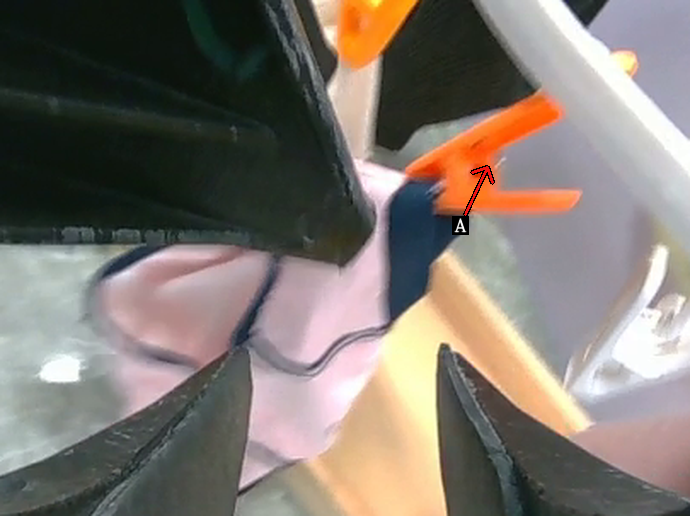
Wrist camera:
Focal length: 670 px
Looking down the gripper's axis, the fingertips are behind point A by six centimetres.
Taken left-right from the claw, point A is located four centimetres right.
